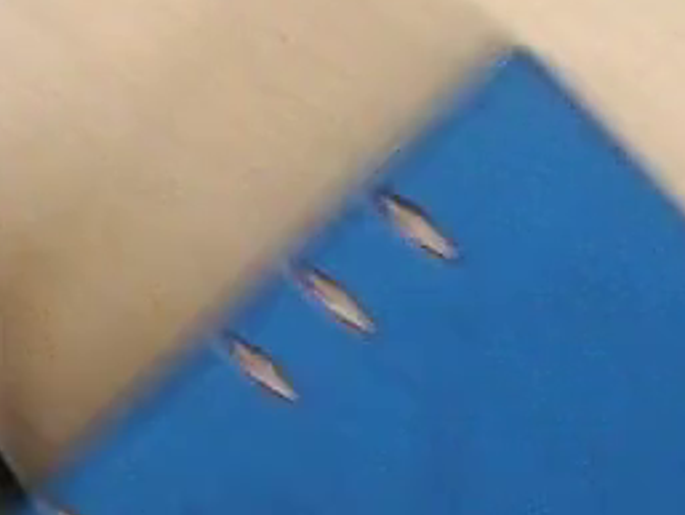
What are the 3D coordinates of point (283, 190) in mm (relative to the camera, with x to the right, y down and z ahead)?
(-11, -13, 250)

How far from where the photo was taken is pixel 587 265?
0.703 ft

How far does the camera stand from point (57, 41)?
265 millimetres

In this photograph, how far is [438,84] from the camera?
239mm

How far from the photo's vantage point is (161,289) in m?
0.26

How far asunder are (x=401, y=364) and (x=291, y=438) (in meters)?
0.02

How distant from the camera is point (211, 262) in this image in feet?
0.84

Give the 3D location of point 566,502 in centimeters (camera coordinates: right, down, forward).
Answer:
(3.6, 3.9, 21.3)

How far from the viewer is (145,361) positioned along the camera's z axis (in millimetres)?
262

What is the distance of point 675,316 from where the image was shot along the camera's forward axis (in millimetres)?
211

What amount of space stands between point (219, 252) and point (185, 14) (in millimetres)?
46

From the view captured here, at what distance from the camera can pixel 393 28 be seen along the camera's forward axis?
241 millimetres

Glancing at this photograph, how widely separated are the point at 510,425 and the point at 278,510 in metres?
0.04

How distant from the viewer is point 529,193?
0.22 m

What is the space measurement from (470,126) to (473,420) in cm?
4.8

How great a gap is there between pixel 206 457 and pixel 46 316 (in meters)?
0.06

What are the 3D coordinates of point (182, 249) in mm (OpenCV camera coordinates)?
(-32, -2, 258)
